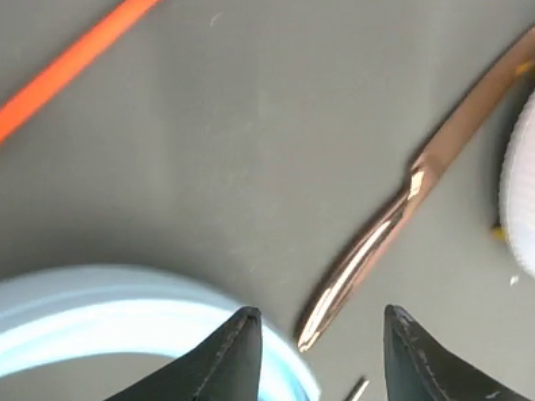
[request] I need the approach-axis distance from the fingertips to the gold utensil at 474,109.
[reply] The along-axis distance from the fingertips to the gold utensil at 474,109 works out to 14.8 cm.
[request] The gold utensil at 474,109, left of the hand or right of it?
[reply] With respect to the fingers, the gold utensil at 474,109 is located on the right.
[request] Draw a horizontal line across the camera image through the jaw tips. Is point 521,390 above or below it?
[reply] Point 521,390 appears below the jaw tips in the camera image.
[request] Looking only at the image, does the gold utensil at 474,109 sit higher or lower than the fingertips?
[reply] The gold utensil at 474,109 is higher in the image.
